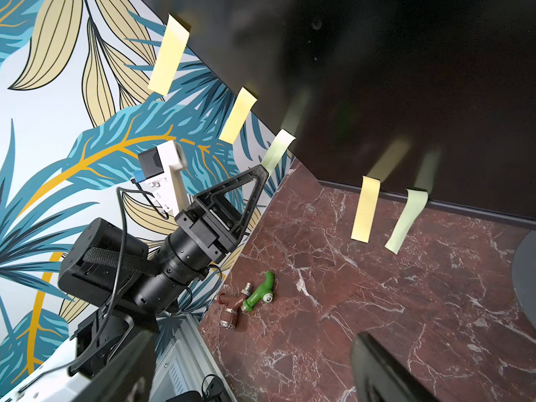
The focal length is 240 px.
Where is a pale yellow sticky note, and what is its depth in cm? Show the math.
Location: (175, 38)
Endpoints: (158, 93), (179, 23)
Apparent span = sqrt((179 - 158)^2 + (93 - 23)^2) = 73 px
Actual span ≈ 6.6 cm
Distance from the camera = focal length * actual span / apparent span = 240 * 6.6 / 73 = 21.7 cm
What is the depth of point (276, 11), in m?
0.147
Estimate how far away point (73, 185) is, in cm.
49.2
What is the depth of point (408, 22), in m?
0.115
